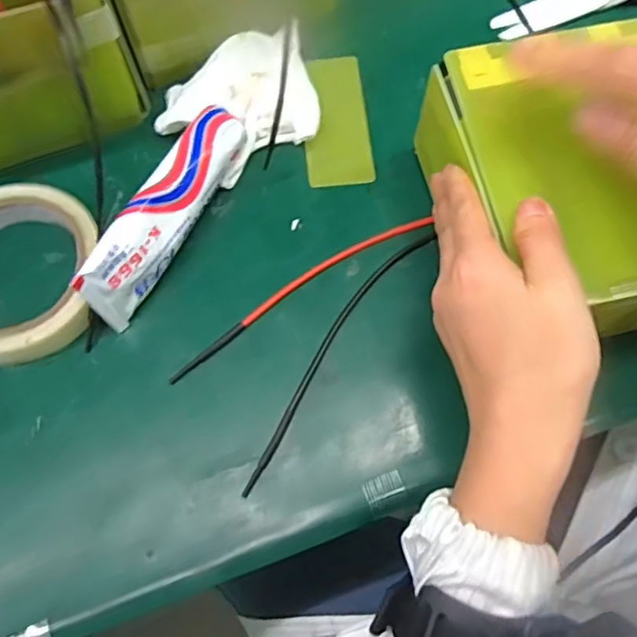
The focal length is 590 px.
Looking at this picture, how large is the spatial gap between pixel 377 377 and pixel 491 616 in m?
0.131

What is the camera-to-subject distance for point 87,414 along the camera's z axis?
314 mm

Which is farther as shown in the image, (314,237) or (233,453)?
(314,237)

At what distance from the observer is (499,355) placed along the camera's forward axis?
23.6 centimetres

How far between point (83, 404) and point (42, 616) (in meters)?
0.102

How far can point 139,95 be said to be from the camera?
0.367 meters

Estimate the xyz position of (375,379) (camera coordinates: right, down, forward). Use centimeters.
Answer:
(3.1, 3.3, 31.8)

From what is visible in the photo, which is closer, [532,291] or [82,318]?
[532,291]

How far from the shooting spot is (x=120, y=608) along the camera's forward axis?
0.277m

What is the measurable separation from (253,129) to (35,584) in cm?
27.1

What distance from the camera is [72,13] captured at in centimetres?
29.1

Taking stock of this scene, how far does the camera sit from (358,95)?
15.18 inches

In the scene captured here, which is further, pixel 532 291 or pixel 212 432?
pixel 212 432

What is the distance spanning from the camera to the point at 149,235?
0.315 metres

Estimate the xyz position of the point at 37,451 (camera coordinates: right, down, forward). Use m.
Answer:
(-0.145, 0.069, 0.307)

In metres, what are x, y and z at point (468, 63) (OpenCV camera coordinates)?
(0.075, -0.128, 0.298)

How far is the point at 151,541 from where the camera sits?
0.945ft

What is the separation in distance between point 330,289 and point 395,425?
0.084 metres

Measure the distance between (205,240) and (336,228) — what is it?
0.078 m

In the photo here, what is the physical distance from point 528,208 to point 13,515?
0.288m

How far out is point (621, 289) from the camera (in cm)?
27.6

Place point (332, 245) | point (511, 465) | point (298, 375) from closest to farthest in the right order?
point (511, 465), point (298, 375), point (332, 245)

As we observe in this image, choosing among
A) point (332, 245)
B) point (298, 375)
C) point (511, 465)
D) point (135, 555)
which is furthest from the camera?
point (332, 245)
